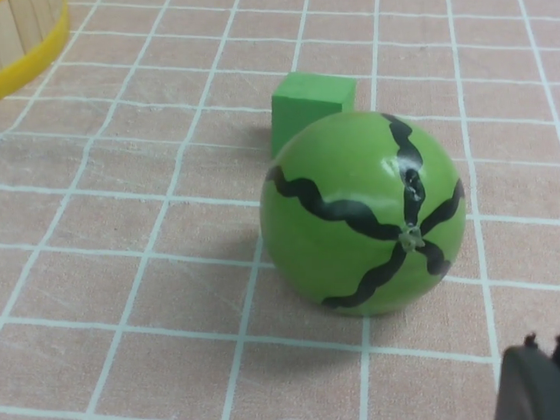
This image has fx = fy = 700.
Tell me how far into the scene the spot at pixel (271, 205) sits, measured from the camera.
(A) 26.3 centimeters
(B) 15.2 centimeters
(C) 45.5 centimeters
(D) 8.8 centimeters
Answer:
(A) 26.3 centimeters
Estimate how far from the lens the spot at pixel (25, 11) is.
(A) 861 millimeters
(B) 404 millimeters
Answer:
(B) 404 millimeters
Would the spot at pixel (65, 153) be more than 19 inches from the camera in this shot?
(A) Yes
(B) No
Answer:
(B) No
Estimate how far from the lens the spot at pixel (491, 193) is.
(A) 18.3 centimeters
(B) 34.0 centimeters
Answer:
(B) 34.0 centimeters
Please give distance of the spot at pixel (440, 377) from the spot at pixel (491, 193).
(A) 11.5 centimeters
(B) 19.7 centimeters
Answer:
(A) 11.5 centimeters
